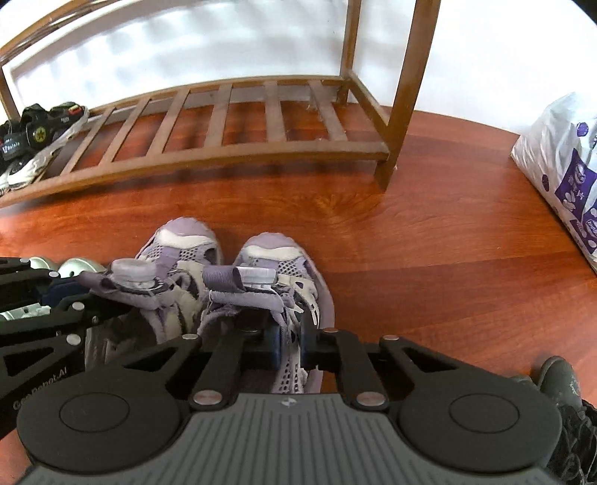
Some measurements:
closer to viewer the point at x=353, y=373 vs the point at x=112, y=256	point at x=353, y=373
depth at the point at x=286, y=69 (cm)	39
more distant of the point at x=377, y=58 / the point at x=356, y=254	point at x=377, y=58
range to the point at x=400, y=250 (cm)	27
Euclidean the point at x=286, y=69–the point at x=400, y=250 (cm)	34
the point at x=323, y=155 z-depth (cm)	27
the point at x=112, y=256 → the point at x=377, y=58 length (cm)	49
